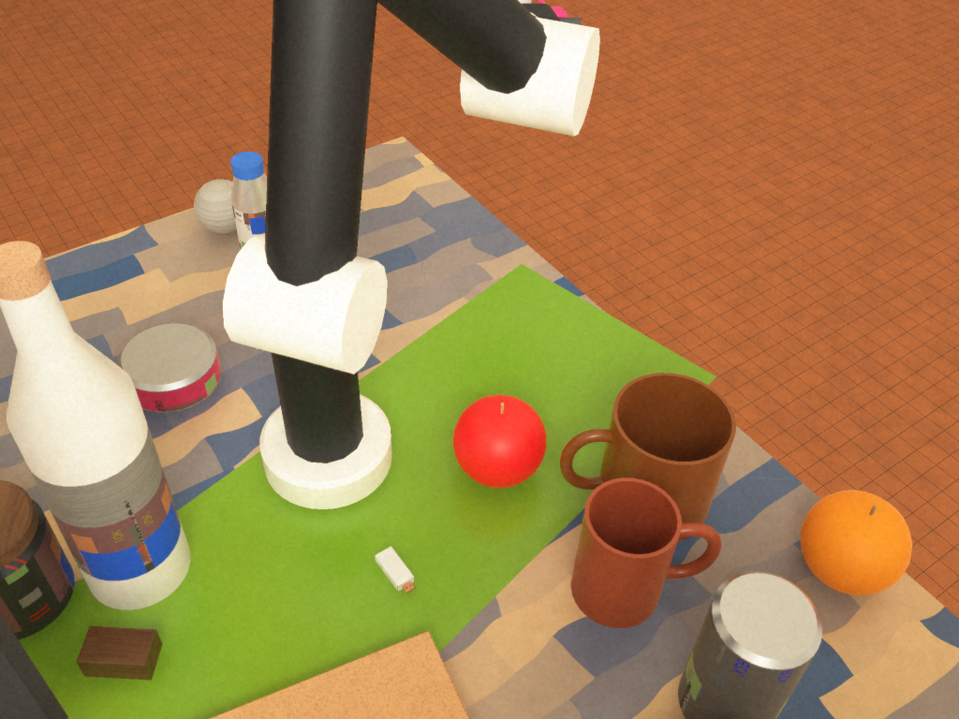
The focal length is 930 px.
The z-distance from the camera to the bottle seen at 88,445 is 0.56 meters.
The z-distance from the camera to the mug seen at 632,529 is 0.71 meters.
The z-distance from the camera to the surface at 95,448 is 0.56 meters.
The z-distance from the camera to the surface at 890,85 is 2.94 meters.
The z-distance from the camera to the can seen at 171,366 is 0.81 meters.
